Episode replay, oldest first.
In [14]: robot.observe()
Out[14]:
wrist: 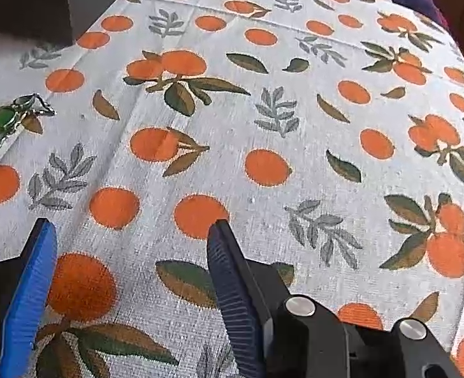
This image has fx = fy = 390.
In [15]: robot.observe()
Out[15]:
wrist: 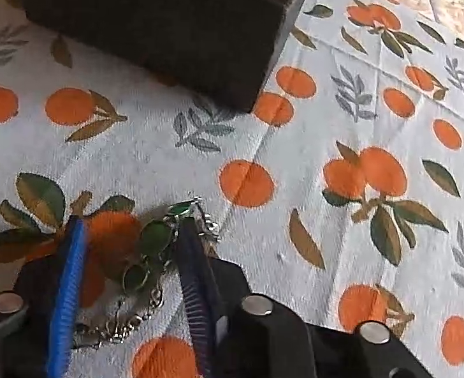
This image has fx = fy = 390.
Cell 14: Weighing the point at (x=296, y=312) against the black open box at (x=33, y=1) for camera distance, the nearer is the point at (x=296, y=312).
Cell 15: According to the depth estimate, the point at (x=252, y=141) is 163 mm from the camera.
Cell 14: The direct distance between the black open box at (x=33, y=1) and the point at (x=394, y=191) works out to 222 mm.
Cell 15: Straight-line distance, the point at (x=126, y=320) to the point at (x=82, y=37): 130 mm.
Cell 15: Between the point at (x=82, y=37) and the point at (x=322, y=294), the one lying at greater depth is the point at (x=82, y=37).
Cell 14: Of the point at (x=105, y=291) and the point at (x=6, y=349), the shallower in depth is the point at (x=6, y=349).
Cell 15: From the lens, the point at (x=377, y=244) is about 152 mm away.
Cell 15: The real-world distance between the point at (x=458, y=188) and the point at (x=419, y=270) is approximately 57 mm.
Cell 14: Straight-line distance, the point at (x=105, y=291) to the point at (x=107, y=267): 10 mm.
